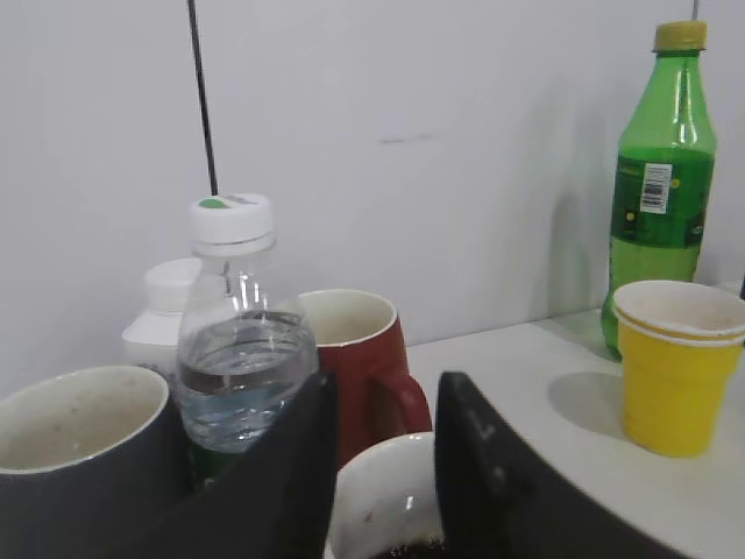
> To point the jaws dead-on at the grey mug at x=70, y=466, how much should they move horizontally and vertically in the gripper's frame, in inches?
4.5 inches left / 2.8 inches down
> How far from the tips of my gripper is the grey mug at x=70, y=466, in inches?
6.0 inches
